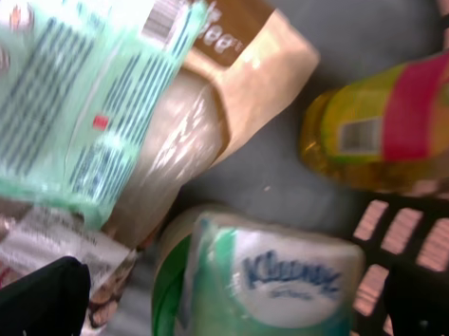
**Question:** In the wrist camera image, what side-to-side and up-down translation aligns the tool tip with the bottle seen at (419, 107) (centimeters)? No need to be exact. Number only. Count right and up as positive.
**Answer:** (7, 4)

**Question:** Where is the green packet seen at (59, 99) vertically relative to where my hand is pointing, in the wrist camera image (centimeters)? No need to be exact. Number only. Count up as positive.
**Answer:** 4

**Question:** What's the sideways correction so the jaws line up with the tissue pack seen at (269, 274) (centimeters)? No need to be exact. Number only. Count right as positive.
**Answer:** 1

